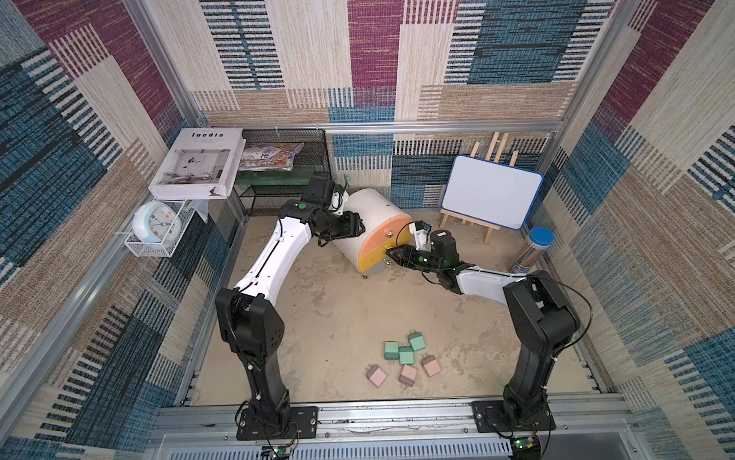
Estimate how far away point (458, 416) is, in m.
0.771
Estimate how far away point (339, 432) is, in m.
0.736
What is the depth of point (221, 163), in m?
0.765
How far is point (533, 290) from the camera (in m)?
0.566
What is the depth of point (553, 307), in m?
0.533
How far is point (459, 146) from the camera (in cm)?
105.0
